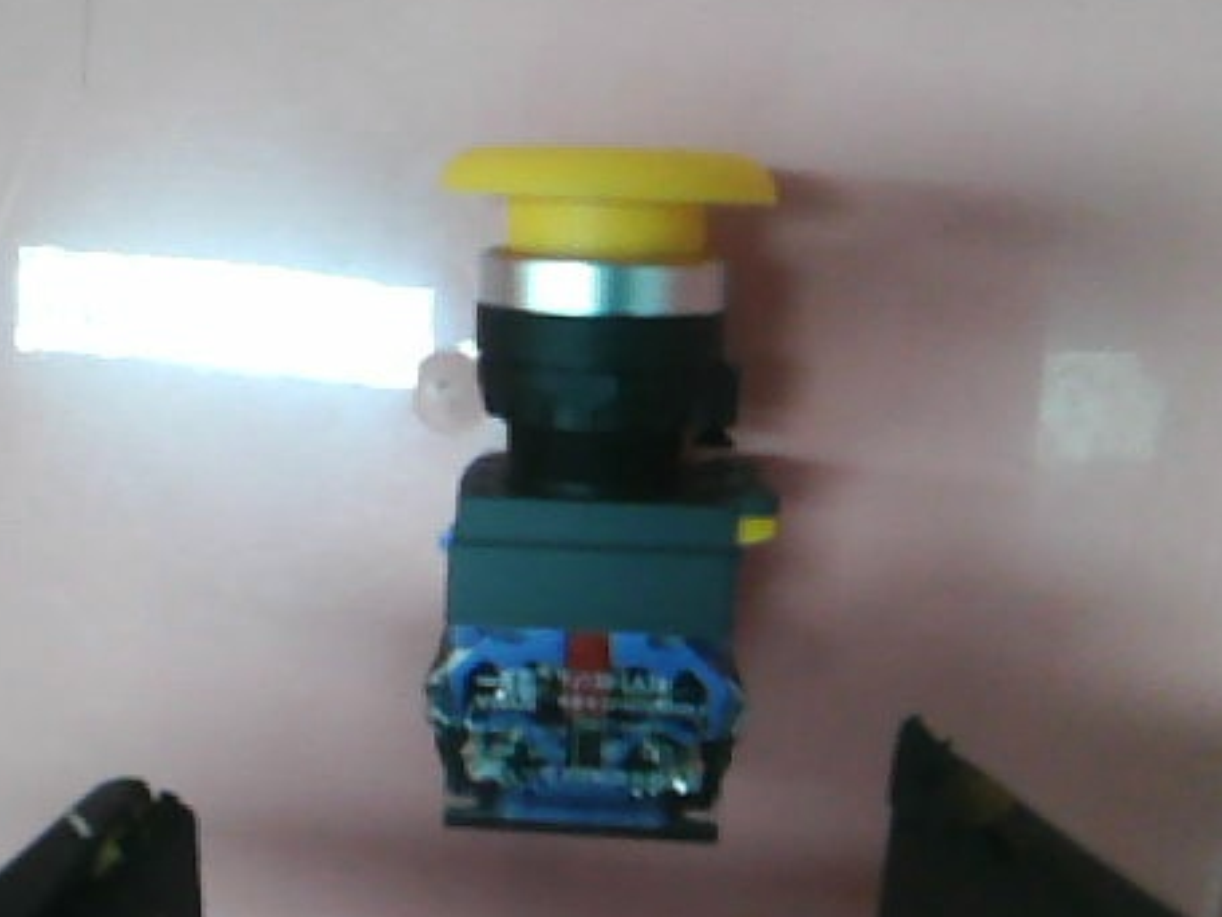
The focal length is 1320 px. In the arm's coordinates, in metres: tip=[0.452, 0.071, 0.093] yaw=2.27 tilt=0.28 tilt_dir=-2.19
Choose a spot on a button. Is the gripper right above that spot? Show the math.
Button: at (590, 540)
Going straight down, the gripper lands at: (559, 758)
Error right in the picture ≈ 0.004 m
Error up in the picture ≈ 0.025 m
Picture right, in the arm's axes = (cos(yaw), sin(yaw)) = (cos(2.27), sin(2.27)) = (-0.644, 0.765)
Picture up, in the arm's axes = (-sin(yaw), cos(yaw)) = (-0.765, -0.644)
Move = error right × picture right + error up × picture up = 0.004 × (-0.644, 0.765) + 0.025 × (-0.765, -0.644) = (-0.022, -0.013) m
Target = tip + move = (0.452, 0.071) + (-0.022, -0.013) = (0.430, 0.058) m
Length of the move = √((-0.022)² + (-0.013)²) = 0.026 m
Lined up (within 0.02 m)? 0.026 ≥ 0.02, so no
